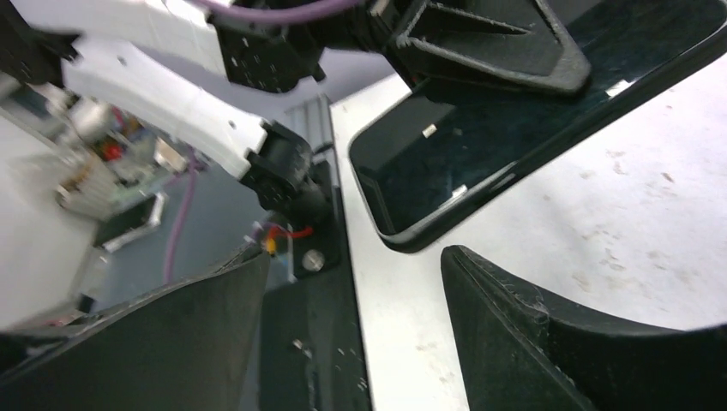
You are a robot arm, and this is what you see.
Operator: Say whether the phone at 465,137 is less than 10cm from the pincer tips.
A) No
B) Yes
Robot: B
